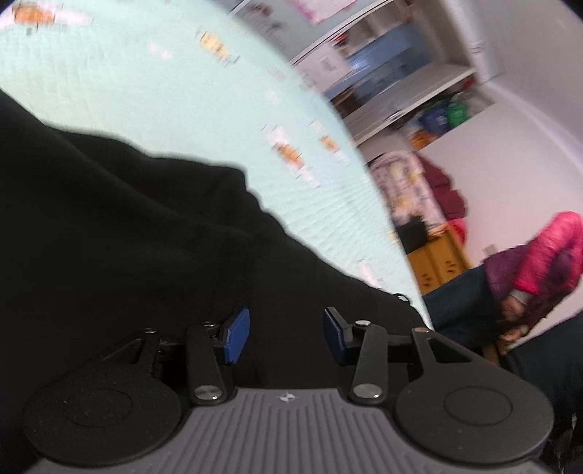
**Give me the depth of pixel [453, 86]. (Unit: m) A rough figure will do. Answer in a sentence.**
The distance between the lens and pixel [453, 86] is 2.12m.

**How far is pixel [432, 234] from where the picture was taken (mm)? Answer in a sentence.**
The camera is separated from pixel [432, 234] by 1366mm.

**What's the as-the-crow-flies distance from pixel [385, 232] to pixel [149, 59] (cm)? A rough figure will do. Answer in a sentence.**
Between pixel [385, 232] and pixel [149, 59], the distance is 75cm.

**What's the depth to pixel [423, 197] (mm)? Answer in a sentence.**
The camera is separated from pixel [423, 197] by 1433mm.

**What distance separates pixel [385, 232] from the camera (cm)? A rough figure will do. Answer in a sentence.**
The distance between the lens and pixel [385, 232] is 80cm.

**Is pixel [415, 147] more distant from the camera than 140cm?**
yes

